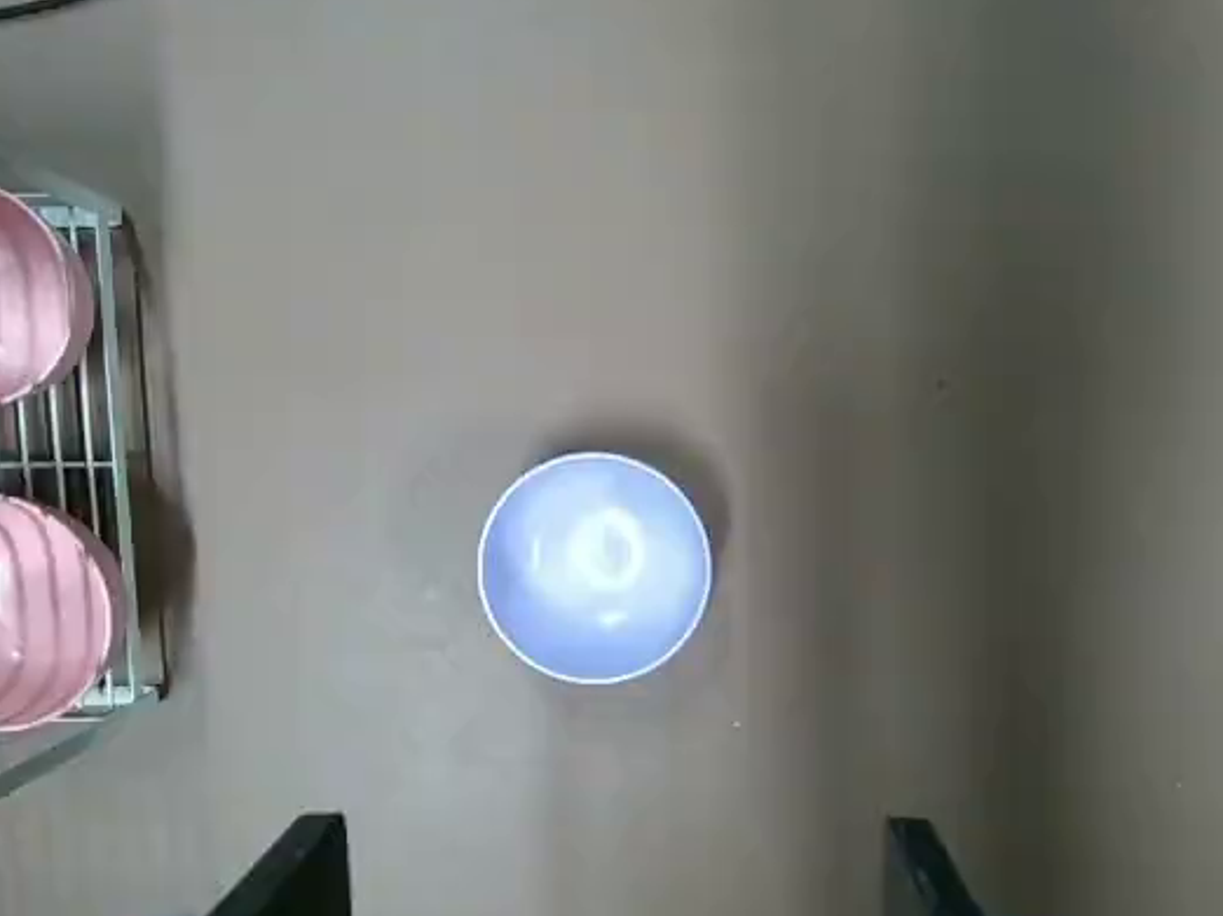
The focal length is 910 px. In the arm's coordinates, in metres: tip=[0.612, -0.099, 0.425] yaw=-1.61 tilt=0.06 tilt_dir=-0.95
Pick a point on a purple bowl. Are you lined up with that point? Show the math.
Purple bowl: at (596, 563)
Where the gripper would land: (636, 560)
Offset right in the image ≈ -0.025 m
Offset up in the image ≈ -0.002 m
Image right, in the arm's axes = (cos(yaw), sin(yaw)) = (cos(-1.61), sin(-1.61)) = (-0.039, -0.999)
Image up, in the arm's axes = (-sin(yaw), cos(yaw)) = (0.999, -0.039)
Move = offset right * image right + offset up * image up = -0.025 * (-0.039, -0.999) + (-0.002) * (0.999, -0.039) = (-0.001, 0.025) m
New position = tip + move = (0.612, -0.099) + (-0.001, 0.025) = (0.611, -0.074) m
Distance to move = sqrt((-0.001)^2 + 0.025^2) = 0.025 m
Lined up (within 0.02 m)? 0.025 >= 0.02, so no
